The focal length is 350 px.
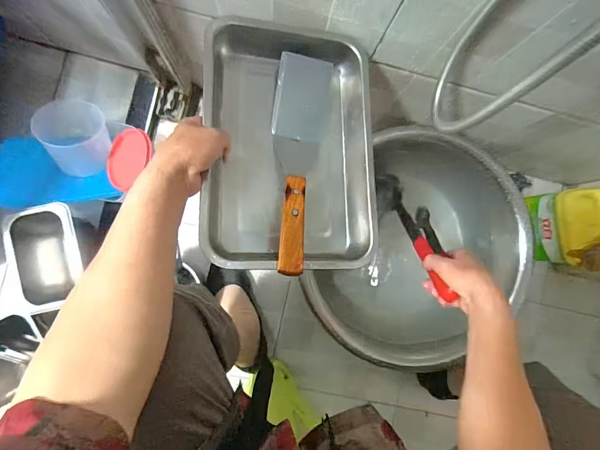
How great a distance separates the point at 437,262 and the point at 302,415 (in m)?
0.415

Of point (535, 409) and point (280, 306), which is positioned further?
point (280, 306)

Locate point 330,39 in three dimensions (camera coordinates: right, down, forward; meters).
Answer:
(0.042, -0.254, 0.479)

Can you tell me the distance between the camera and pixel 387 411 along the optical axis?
798mm

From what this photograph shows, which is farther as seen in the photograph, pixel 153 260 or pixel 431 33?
pixel 431 33

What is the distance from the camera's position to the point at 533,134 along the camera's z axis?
626 millimetres

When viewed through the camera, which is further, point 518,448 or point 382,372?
point 382,372

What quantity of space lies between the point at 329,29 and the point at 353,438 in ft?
1.762

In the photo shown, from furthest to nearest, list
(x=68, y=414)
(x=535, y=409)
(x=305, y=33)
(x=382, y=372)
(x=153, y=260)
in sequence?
(x=382, y=372)
(x=305, y=33)
(x=535, y=409)
(x=153, y=260)
(x=68, y=414)

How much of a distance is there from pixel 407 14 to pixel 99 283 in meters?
0.433

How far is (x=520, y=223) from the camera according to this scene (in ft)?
2.271

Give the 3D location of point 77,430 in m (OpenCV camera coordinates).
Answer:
(-0.144, 0.133, 0.227)

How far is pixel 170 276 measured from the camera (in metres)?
0.323

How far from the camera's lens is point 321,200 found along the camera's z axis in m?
0.471

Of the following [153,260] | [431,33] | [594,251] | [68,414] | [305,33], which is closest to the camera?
[68,414]

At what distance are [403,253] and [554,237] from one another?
0.968ft

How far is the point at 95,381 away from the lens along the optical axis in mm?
251

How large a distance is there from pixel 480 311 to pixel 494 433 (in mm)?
123

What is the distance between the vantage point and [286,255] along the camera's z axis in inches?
14.94

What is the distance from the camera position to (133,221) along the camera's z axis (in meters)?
0.305

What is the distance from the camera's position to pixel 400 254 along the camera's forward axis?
0.753 metres

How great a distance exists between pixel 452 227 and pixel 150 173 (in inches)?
26.31

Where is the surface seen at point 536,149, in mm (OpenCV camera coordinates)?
(477, -152, 708)
